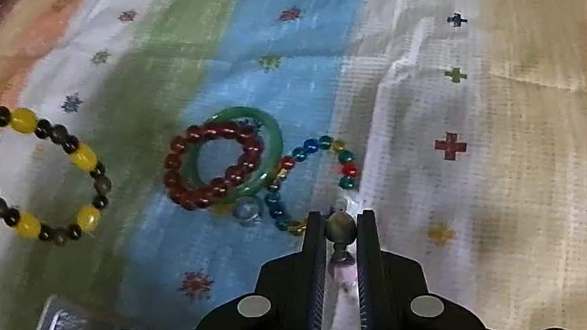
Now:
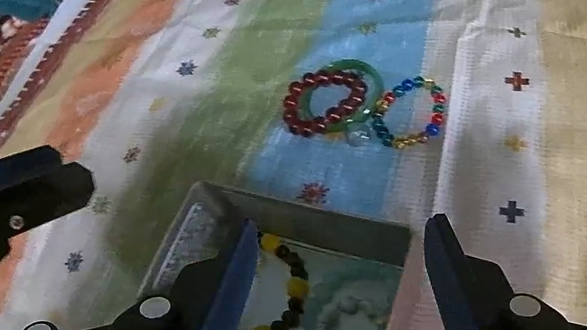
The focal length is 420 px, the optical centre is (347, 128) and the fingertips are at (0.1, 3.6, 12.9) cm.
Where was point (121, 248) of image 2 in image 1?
[8, 327]
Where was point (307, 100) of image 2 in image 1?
[194, 159]
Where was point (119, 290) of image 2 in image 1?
out of view
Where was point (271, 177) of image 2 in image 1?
[150, 260]
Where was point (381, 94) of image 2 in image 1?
[278, 157]
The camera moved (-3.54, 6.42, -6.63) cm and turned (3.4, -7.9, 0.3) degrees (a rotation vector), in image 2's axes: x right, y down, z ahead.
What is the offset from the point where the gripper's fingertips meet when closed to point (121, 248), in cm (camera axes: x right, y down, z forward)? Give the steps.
In image 1: (8, 327)
Lens distortion: too large to triangulate
Depth by eye ≈ 29.8 cm
Right of the camera ≈ -18.5 cm
Down from the camera ≈ 9.8 cm
From the fingertips = (right, down, depth) - fingertips = (-18.5, 9.8, 29.8) - (0.1, 3.6, 12.9) = (-18.6, 6.2, 16.9) cm
Between the fingers? no
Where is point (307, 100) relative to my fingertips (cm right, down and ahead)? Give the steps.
In image 1: (194, 159)
Lens distortion: small
Corrected for the turn = (194, 159) rotated by (-3.4, 7.9, -0.3) degrees = (256, 183)
Parallax in y = 183 - 100 = 83 px
Pixels from centre = 183 - 128 = 55 px
Depth = (focal length · move down - pixels from centre · move ahead) / parallax = (420 · 6.42 - 55 · (-6.63)) / 83 = (2696.4 - (-364.65)) / 83 = 3061.05 / 83 = 36.9 cm
Right of the camera = (x - centre x) · depth / focal length = (307 - 347) · 36.9 / 420 = -3.5 cm
Down from the camera = (y - centre y) · depth / focal length = (100 - 128) · 36.9 / 420 = -2.5 cm
From the fingertips = (right, down, depth) - fingertips = (-3.5, -2.5, 36.9) - (0.1, 3.6, 12.9) = (-3.6, -6.1, 24.0) cm
Between the fingers? no
